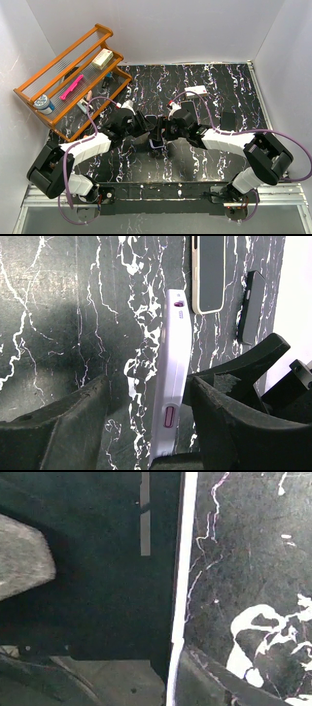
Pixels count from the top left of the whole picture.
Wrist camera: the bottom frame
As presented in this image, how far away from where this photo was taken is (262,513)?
188mm

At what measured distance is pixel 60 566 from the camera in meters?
0.122

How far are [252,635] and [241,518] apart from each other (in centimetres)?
4.8

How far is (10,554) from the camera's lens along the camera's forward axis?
0.329 feet

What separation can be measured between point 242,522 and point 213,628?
46 millimetres

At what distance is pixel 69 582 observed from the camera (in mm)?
124

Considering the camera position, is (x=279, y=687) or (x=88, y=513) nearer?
(x=88, y=513)

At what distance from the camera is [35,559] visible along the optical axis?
0.339 ft

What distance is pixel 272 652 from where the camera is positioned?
18.9 cm

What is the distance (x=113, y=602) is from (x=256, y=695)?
4.8 centimetres

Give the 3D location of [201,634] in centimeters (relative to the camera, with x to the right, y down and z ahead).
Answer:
(1.9, 2.0, 20.4)

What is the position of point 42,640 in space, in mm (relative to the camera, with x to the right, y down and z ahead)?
(-34, 15, 128)

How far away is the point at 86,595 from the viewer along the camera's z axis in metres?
0.127

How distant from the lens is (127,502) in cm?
12.0

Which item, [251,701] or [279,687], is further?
[279,687]

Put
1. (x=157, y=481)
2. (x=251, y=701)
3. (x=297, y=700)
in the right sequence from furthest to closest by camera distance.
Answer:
(x=297, y=700) → (x=157, y=481) → (x=251, y=701)

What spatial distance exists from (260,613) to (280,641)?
0.014m
